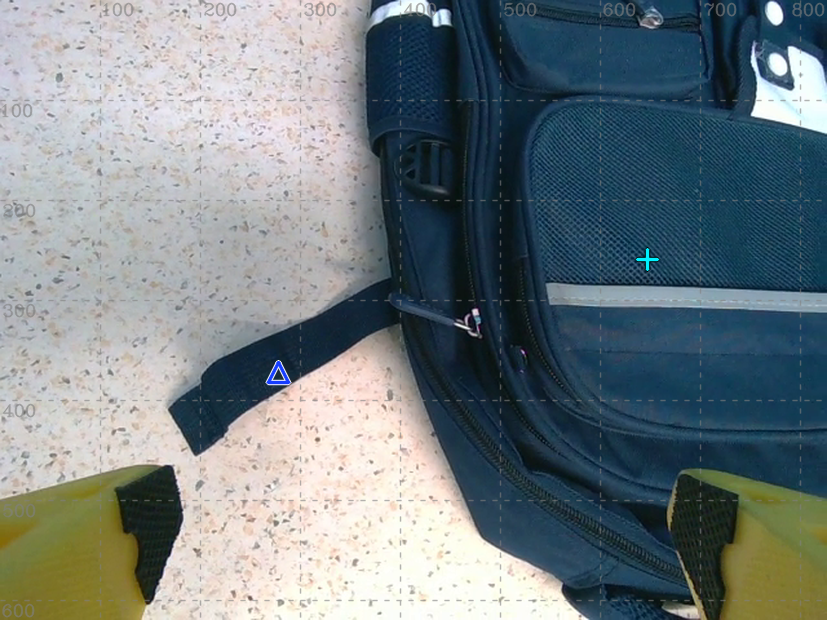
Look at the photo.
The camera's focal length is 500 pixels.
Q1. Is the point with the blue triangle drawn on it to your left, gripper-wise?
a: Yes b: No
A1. a

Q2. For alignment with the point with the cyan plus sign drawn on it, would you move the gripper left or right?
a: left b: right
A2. b

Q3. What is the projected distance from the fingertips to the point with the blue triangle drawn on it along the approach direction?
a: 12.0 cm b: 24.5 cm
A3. a

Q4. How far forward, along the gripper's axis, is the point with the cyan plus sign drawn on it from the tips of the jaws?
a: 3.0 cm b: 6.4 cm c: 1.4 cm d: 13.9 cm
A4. d

